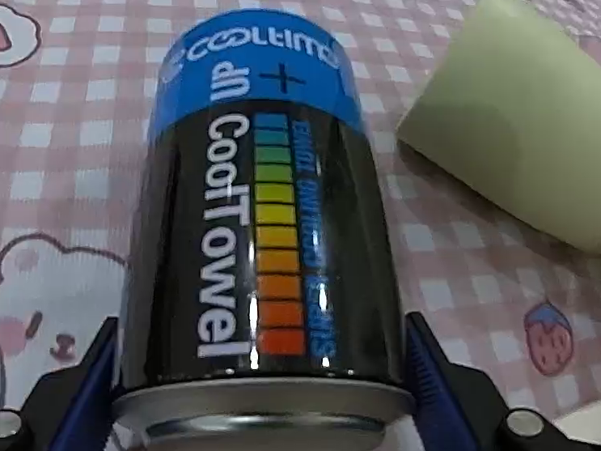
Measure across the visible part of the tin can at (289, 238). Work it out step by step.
Real span ≈ 5.6 cm
Edge pixels: (133, 238), (387, 238)
Span in pixels = 387 - 133 = 254 px
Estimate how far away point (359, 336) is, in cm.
8.9
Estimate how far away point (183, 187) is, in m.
0.107
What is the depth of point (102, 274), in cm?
15.1
